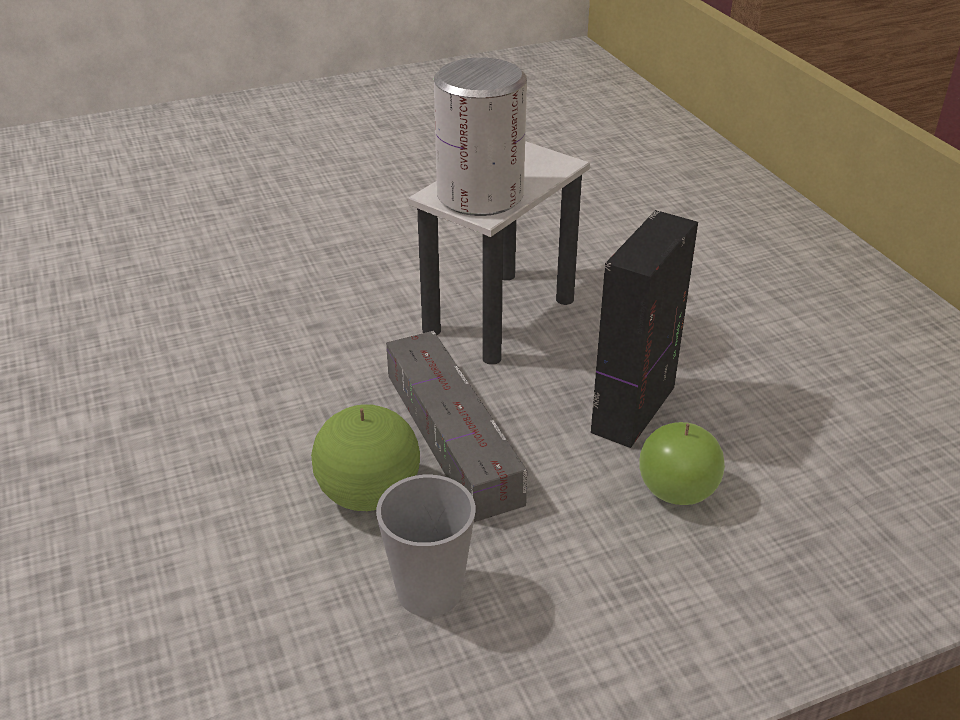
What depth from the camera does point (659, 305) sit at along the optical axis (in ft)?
2.627

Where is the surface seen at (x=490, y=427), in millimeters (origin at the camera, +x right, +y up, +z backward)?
(8, -53, -823)

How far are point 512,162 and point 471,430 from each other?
219mm

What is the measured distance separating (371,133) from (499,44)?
32.7 centimetres

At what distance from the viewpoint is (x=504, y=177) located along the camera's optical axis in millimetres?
852

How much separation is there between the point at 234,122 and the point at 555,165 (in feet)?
1.894

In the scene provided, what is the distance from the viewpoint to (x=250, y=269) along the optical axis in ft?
3.531

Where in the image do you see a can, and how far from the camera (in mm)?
(480,135), 823 mm

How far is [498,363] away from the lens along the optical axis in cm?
95.2

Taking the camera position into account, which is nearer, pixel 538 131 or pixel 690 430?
pixel 690 430

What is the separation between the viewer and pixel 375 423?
77.3cm

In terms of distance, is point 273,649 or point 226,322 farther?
point 226,322

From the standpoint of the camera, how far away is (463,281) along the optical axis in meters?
1.058

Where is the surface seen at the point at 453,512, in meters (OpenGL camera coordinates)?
(-0.018, -0.105, -0.724)

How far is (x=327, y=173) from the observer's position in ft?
4.076

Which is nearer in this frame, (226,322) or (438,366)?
(438,366)

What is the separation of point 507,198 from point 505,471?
23.2 cm

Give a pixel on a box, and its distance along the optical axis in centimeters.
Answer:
(456, 424), 82.5 centimeters

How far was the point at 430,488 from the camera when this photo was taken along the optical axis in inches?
28.40
